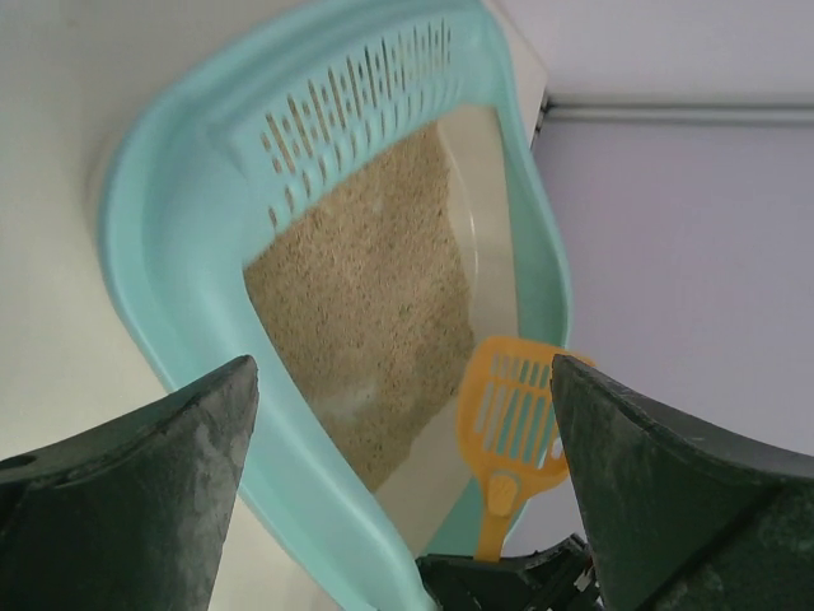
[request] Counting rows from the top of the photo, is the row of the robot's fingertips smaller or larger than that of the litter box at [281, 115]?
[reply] The row number is larger for the robot's fingertips.
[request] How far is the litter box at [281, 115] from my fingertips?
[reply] It measures 14.7 cm.
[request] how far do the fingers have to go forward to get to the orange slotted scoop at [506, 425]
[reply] I'd say 9.7 cm.
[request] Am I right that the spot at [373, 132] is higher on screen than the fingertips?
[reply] Yes.
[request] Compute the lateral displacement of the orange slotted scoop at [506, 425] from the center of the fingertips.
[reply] 7.9 cm right, approximately.
